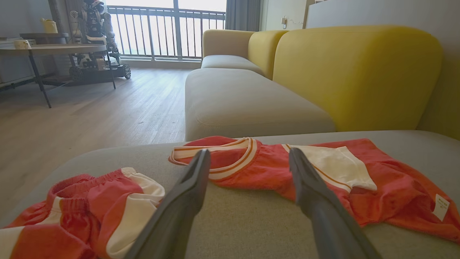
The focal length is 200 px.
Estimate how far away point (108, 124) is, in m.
1.417
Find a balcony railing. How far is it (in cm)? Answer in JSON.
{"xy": [158, 32], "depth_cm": 352.3}
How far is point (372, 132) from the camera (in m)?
0.574
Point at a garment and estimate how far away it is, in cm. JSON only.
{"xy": [392, 200], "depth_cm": 27.3}
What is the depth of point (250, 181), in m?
0.300
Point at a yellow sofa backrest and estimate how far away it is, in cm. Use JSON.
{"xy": [363, 70], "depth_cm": 71.8}
